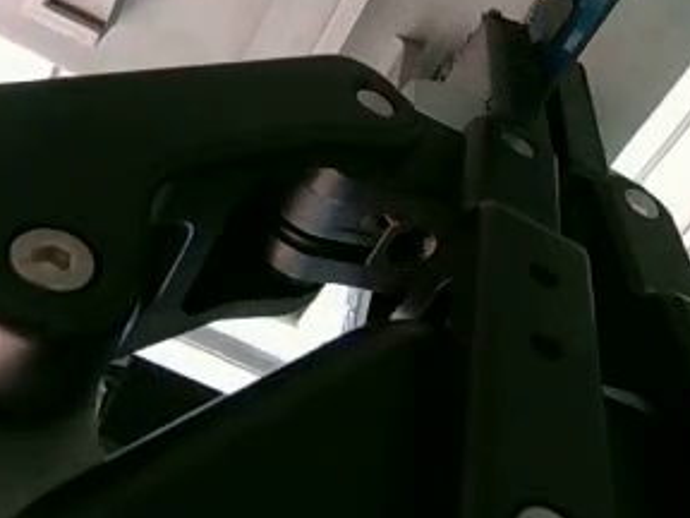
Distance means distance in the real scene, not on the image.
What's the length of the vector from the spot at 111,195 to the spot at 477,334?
3.5 centimeters

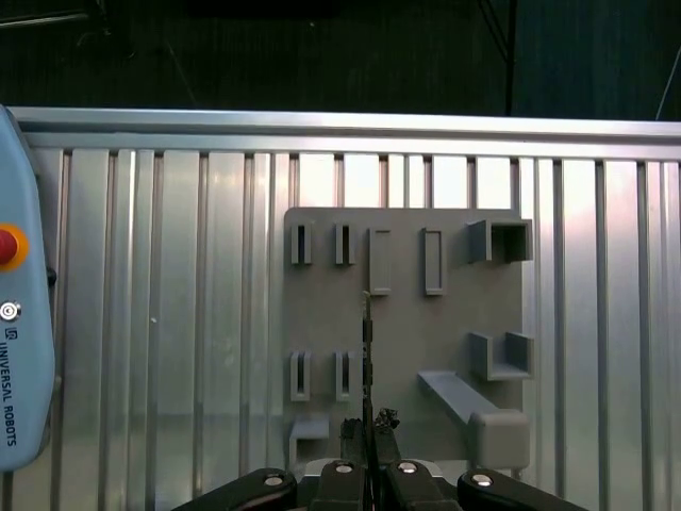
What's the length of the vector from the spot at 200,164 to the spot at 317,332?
17.9 centimeters

